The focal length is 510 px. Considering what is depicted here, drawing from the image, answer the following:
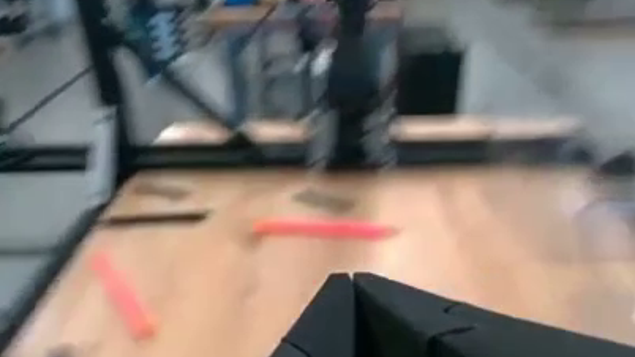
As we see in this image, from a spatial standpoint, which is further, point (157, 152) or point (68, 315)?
point (157, 152)

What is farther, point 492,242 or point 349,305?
point 492,242

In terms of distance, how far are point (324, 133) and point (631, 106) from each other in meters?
3.63

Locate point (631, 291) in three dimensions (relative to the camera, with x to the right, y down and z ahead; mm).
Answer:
(337, 122, 536)

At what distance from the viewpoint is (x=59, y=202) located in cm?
246.5

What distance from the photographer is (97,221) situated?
0.68m

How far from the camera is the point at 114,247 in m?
0.63

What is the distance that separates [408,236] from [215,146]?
373 mm

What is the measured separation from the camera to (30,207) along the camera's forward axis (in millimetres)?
2401

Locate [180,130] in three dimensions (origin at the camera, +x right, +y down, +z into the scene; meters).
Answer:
(-0.244, -0.085, 0.908)

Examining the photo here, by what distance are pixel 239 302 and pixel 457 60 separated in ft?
6.17

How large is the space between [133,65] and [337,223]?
386 millimetres

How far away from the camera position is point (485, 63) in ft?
14.36

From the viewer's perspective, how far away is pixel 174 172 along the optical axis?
809 mm

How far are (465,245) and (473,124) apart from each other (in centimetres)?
38.8

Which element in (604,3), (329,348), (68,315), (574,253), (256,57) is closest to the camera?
(329,348)

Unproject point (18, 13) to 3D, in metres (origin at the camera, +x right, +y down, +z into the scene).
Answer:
(-2.358, -1.297, 4.009)

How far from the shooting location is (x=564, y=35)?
5.00 m

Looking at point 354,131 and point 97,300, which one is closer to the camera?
point 97,300

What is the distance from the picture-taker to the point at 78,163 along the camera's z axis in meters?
0.83

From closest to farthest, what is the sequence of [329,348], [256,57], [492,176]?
[329,348] < [492,176] < [256,57]

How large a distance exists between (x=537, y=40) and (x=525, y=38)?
0.396 feet

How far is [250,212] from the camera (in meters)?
0.70
